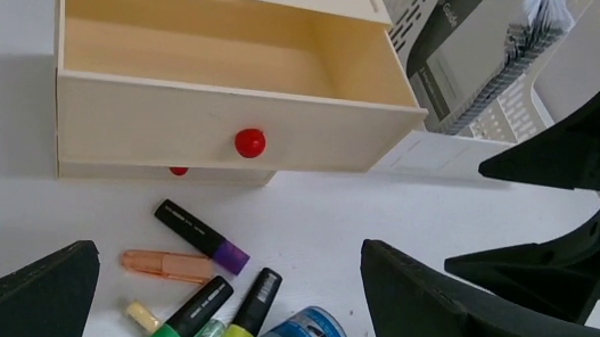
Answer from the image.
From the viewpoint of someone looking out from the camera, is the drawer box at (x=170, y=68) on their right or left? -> Left
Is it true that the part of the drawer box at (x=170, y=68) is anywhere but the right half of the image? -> Yes
